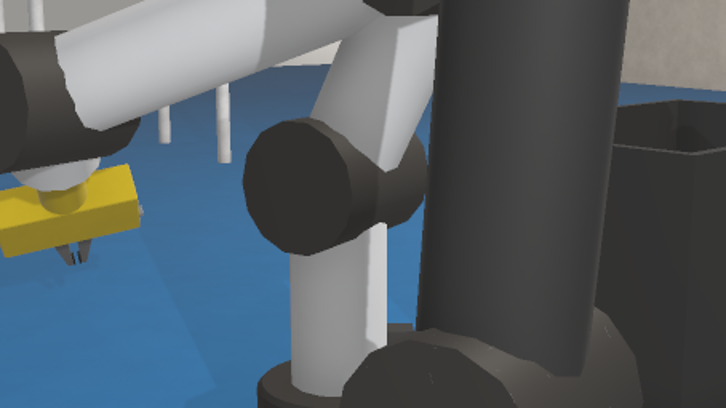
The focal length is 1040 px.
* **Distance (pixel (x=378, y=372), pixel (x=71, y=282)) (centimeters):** 90.9
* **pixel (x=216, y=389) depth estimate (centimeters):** 90.7
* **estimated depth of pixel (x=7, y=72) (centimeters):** 70.2
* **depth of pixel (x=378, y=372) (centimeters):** 42.4
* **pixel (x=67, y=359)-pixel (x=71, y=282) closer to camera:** pixel (x=67, y=359)
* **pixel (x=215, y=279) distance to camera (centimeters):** 127.1
